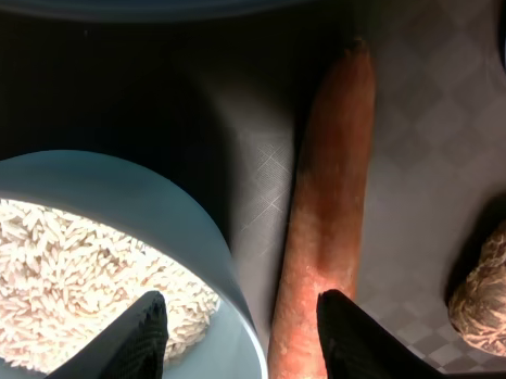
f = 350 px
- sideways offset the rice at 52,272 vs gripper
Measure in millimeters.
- left by 63 mm
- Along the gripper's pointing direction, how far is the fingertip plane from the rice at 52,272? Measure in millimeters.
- 22 mm
